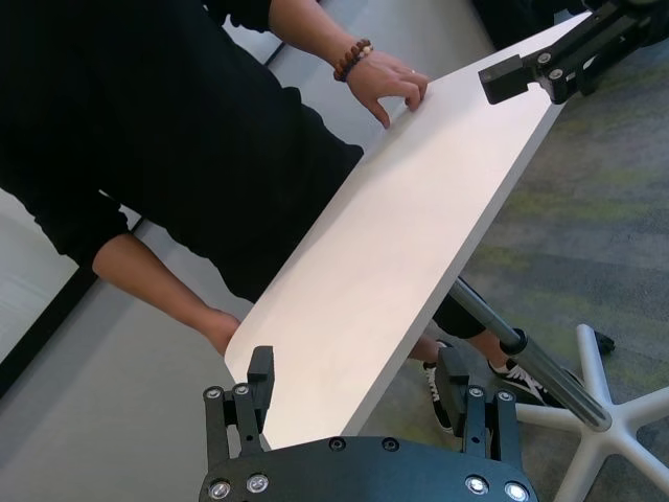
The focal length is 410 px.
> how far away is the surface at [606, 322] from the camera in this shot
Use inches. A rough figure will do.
around 41 in
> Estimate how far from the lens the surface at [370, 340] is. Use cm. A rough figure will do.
around 40 cm
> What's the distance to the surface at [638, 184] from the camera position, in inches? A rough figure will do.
around 48 in
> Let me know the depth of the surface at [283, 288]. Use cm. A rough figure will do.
around 66 cm
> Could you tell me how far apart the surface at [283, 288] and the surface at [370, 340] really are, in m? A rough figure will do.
around 0.29 m
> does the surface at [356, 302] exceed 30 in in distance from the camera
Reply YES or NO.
NO
